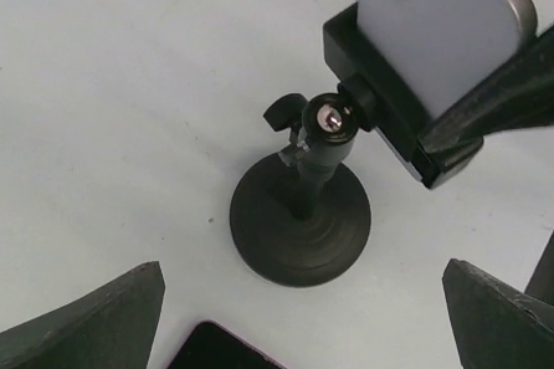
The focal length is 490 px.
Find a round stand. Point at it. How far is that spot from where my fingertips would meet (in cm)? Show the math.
Where the fingertips would meet: pixel (303, 267), depth ≈ 14.9 cm
Round stand: pixel (296, 252), depth ≈ 37.6 cm
Forward = object depth - fingertip depth = 37.6 - 14.9 = 22.7 cm
Right of the fingertips ≈ -0.9 cm
Down from the fingertips ≈ 1.5 cm
Distance = √(forward² + right² + down²) = √(22.7² + (-0.9)² + 1.5²) = 22.8 cm
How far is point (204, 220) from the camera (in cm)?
38.6
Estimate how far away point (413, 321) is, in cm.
38.5
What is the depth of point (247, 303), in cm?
37.3
